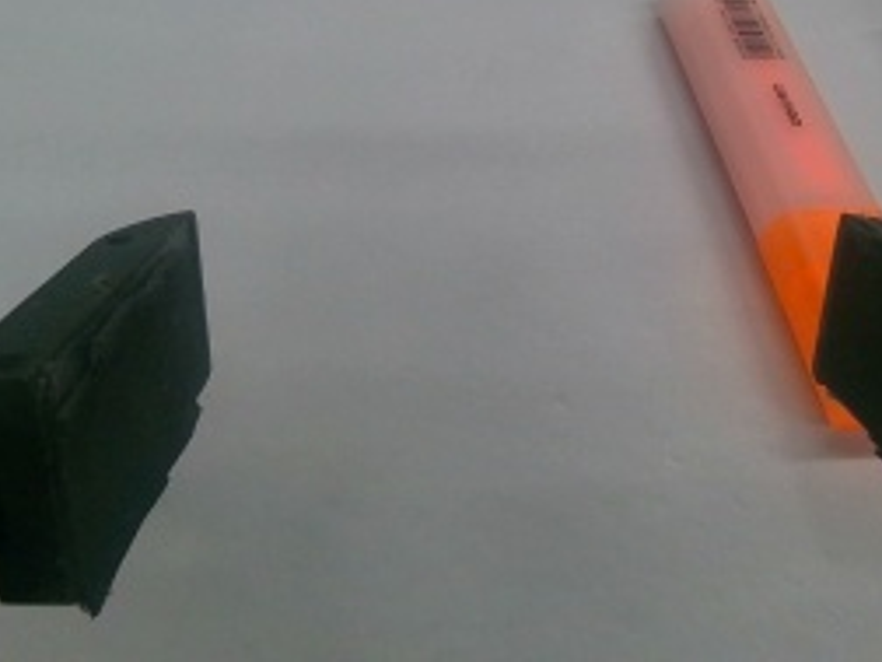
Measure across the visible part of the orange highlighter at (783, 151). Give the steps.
Physical size ~ 2.3 cm
Edges: (728, 174), (835, 130)
Size in the image = sqrt((835 - 728)**2 + (174 - 130)**2) = 116 px
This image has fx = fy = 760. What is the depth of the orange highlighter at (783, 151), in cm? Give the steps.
Depth = focal length * physical size / size in the image = 760 * 2.3 / 116 = 15.1 cm
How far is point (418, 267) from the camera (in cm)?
15.0
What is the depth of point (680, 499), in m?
0.13
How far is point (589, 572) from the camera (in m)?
0.12
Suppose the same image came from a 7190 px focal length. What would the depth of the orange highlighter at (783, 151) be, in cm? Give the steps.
Depth = focal length * physical size / size in the image = 7190 * 2.3 / 116 = 142.6 cm
